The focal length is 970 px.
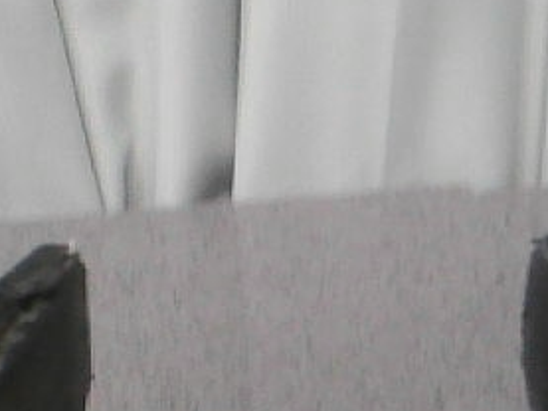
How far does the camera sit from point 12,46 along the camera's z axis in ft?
1.648

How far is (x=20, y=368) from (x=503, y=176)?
20.52 inches

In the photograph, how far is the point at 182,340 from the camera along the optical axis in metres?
0.440

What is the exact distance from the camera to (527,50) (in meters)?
0.559

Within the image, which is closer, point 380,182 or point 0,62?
point 0,62

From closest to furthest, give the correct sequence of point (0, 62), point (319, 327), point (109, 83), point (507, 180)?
point (319, 327)
point (0, 62)
point (109, 83)
point (507, 180)

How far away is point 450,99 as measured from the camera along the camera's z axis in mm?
558

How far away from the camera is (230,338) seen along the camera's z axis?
17.28 inches

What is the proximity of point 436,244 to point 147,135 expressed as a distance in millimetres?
172

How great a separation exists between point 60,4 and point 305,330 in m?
0.218

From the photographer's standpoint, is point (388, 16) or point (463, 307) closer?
point (463, 307)

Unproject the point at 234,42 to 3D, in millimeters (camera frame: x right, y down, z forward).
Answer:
(-22, -89, 530)

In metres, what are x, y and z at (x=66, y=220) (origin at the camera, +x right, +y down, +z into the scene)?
(-0.113, 0.007, 0.543)

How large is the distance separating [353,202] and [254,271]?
0.094m

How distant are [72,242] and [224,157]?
9.8 centimetres

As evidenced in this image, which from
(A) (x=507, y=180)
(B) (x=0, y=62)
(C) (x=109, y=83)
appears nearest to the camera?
(B) (x=0, y=62)

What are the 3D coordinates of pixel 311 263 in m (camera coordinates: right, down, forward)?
(0.019, 0.029, 0.498)

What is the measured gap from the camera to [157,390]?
0.408 m

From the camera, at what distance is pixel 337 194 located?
56.9 centimetres

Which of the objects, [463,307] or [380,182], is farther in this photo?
[380,182]

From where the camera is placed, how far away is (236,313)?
45.8 cm

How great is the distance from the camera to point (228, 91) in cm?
54.3

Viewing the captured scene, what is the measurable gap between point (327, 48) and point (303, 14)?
2.4cm
